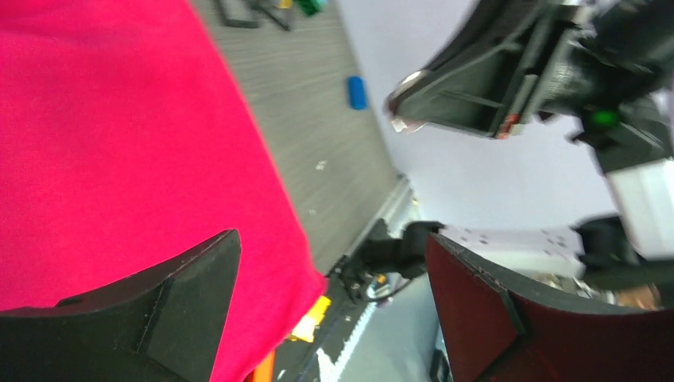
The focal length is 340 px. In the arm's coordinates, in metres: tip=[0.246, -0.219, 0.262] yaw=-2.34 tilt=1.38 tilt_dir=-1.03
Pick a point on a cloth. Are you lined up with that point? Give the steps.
Cloth: pixel (139, 171)
Spot straight below the gripper: (95, 278)
Error right in the picture ≈ 0.014 m
Error up in the picture ≈ 0.102 m
Picture right, in the arm's axes = (cos(yaw), sin(yaw)) = (cos(-2.34), sin(-2.34)) = (-0.696, -0.718)
Picture up, in the arm's axes = (-sin(yaw), cos(yaw)) = (0.718, -0.696)
Move = error right · picture right + error up · picture up = 0.014 · (-0.696, -0.718) + 0.102 · (0.718, -0.696) = (0.063, -0.081) m
New position = tip + move = (0.246, -0.219) + (0.063, -0.081) = (0.309, -0.300) m
Distance to move = √(0.063² + (-0.081)²) = 0.103 m
Lined up (within 0.02 m)? 0.103 ≥ 0.02, so no
